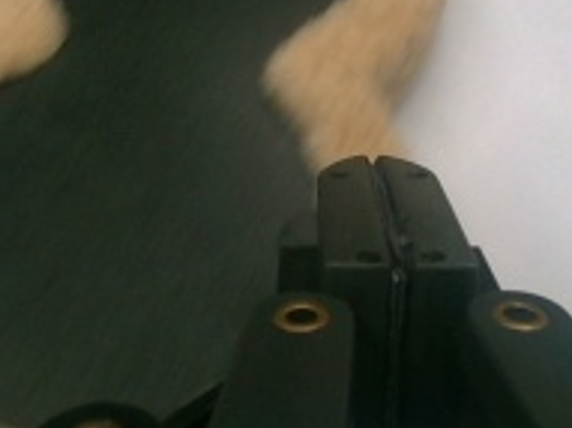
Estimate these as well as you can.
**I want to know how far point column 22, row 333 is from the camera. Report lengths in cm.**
Approx. 11.5 cm.

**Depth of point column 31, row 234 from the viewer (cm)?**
Approx. 13.0 cm.

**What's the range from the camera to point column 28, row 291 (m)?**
Approx. 0.122 m.

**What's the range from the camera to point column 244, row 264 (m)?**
Approx. 0.123 m.

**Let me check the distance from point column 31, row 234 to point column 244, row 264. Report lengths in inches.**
Approx. 1.7 in.

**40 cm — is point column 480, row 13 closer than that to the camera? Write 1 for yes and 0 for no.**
1

